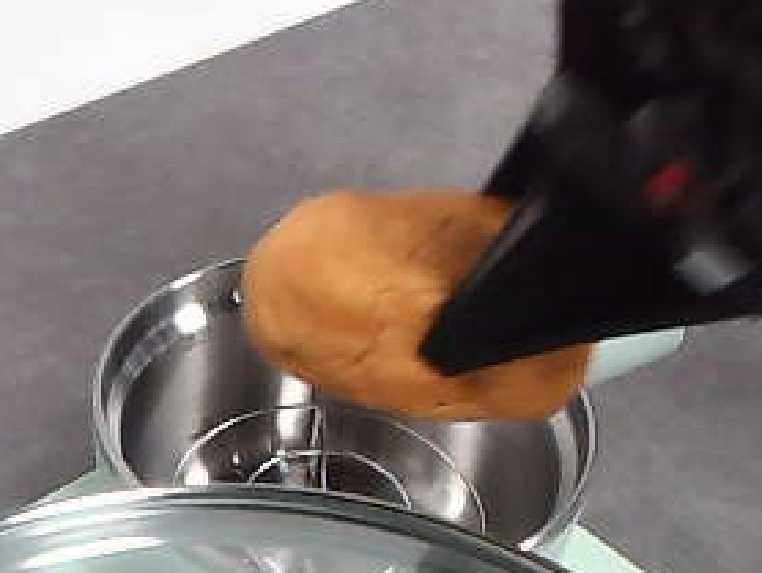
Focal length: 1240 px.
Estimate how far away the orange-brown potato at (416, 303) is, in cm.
35.3
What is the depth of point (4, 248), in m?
0.684
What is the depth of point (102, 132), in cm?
78.0
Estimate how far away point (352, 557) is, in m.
0.202
